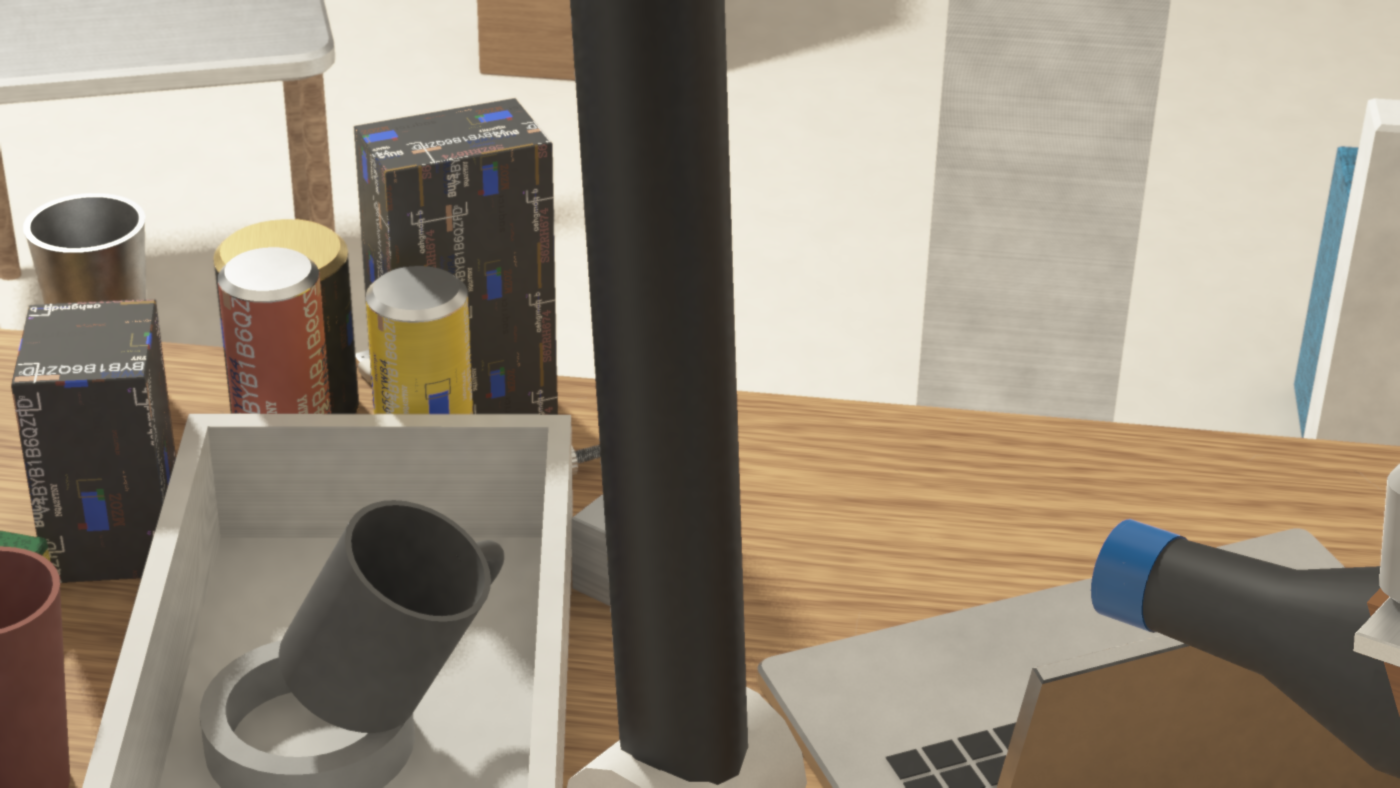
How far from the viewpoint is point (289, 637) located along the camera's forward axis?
1.10 m

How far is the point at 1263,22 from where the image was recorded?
3774 millimetres

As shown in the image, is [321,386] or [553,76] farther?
[553,76]

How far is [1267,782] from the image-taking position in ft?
3.26

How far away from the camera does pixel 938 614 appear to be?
123.3 centimetres

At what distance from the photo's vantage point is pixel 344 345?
1.34 meters

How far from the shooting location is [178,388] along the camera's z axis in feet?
4.59

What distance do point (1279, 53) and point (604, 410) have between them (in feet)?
10.07

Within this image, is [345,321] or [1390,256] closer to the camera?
[345,321]

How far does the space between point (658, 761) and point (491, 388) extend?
50.5 cm

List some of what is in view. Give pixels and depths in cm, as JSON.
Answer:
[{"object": "mug", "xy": [375, 639], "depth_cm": 105.7}, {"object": "box", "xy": [94, 433], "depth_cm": 119.3}]

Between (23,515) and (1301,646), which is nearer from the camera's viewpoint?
(1301,646)

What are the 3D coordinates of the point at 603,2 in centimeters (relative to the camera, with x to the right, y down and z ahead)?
(-2.9, -11.8, 71.7)

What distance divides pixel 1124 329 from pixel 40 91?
1.16 metres

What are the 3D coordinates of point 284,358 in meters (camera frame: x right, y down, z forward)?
(-0.220, -0.019, 1.254)

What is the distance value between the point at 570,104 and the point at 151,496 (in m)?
2.32

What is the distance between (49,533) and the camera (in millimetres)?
1223

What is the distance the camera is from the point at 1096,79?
2.15m
